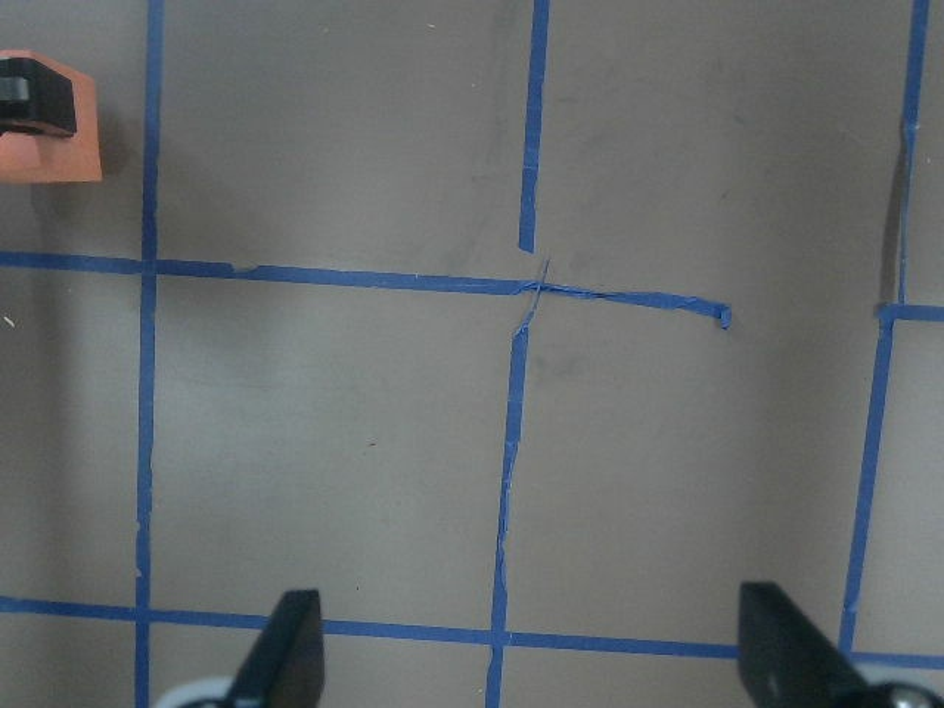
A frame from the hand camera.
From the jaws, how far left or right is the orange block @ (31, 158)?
252 millimeters left
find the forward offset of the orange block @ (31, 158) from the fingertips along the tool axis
219 millimeters
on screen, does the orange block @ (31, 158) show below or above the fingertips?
above
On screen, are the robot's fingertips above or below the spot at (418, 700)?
above
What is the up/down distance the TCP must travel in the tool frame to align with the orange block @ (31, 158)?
142 millimeters up
